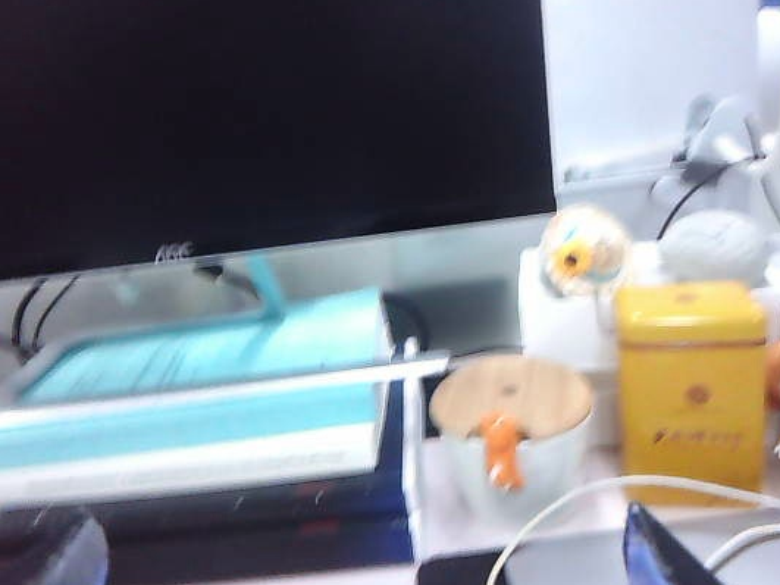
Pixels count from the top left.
Input: left or right for the yellow tin @ x=691, y=390
Output: right
Input: Would the hand remain short of the yellow tin @ x=691, y=390 following a 10 centimeters forward move along its axis? Answer yes or no.
Output: yes
